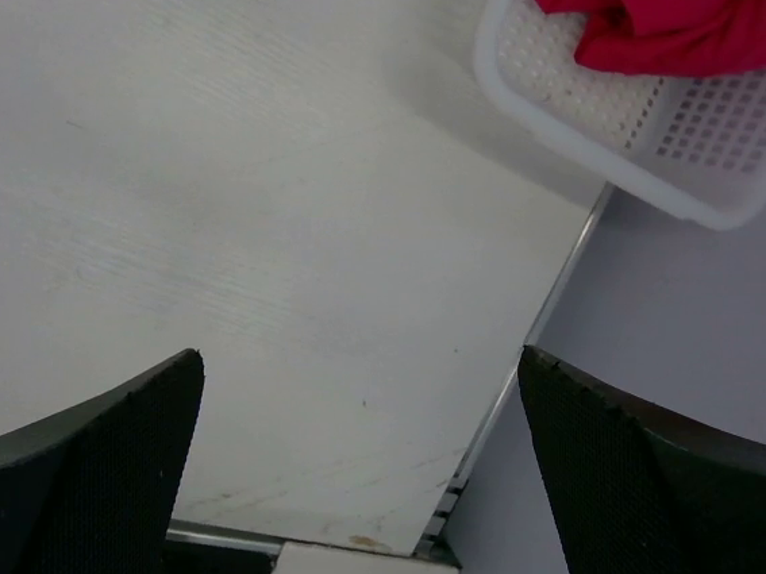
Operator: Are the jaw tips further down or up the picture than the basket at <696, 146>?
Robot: Down
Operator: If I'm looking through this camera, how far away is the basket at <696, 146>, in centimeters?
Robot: Approx. 42.5 cm
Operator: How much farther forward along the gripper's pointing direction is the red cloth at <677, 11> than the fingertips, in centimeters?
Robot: Approx. 28.2 cm
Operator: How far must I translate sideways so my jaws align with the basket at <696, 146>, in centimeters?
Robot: Right by 26.8 cm
